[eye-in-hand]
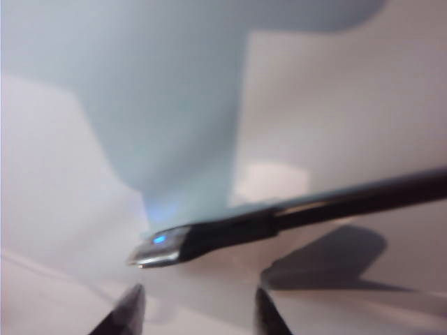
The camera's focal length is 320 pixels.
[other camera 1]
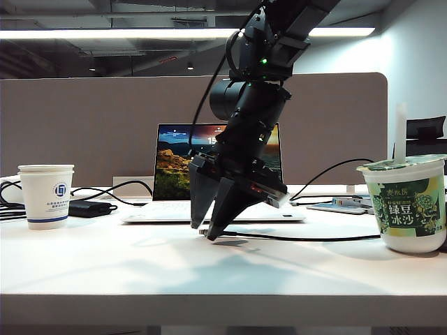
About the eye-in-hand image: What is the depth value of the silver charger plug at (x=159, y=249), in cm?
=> 9.6 cm
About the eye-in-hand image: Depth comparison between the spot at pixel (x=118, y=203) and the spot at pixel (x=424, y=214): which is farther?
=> the spot at pixel (x=118, y=203)
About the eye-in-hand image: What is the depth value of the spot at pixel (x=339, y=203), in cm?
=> 7.3 cm
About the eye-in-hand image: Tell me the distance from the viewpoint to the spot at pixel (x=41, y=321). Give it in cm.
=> 21.8 cm
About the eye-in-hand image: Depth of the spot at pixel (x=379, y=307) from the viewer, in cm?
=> 10.1 cm
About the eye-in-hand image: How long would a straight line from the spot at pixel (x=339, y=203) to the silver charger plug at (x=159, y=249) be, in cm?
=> 5.4 cm
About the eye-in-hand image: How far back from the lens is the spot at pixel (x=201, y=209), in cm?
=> 8.7 cm
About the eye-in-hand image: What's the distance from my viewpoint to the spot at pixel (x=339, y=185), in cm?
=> 6.9 cm
